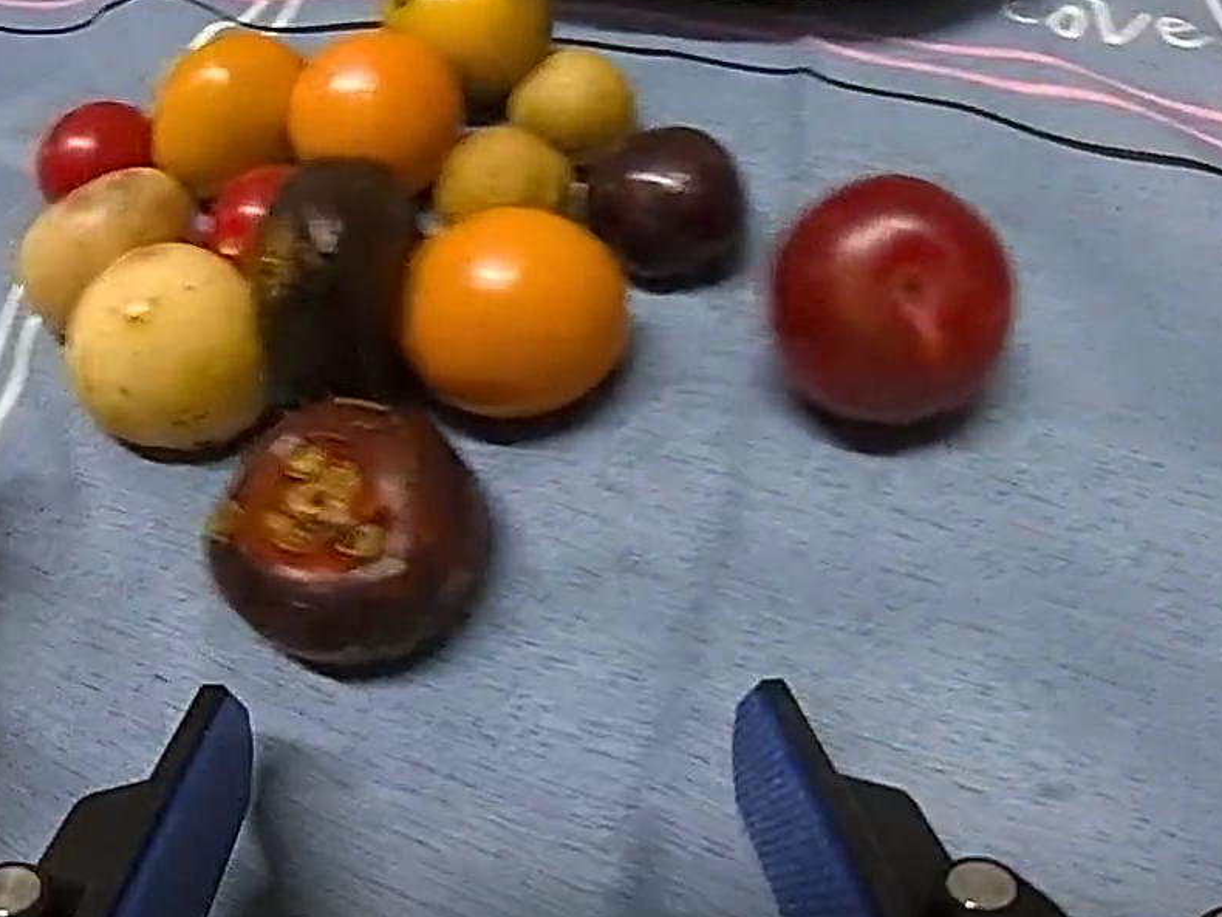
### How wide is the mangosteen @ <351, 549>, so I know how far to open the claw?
4 cm

